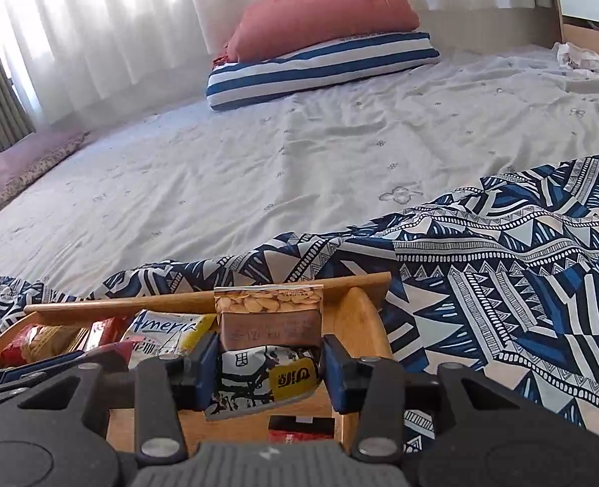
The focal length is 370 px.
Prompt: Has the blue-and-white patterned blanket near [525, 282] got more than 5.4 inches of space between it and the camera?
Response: yes

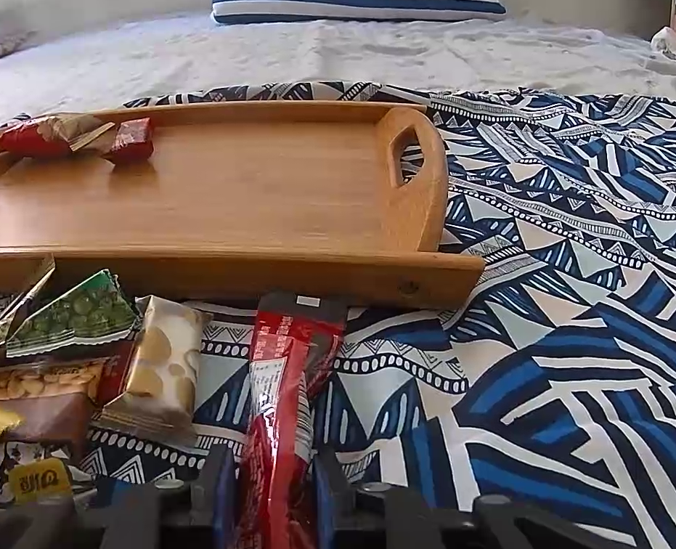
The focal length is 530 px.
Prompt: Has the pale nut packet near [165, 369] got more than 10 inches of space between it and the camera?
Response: no

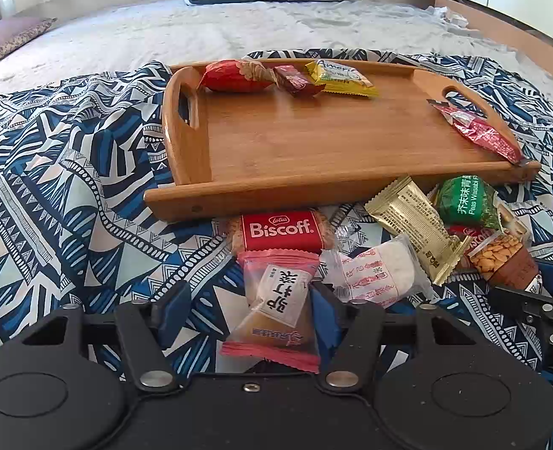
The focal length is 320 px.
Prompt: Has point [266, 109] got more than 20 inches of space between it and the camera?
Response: no

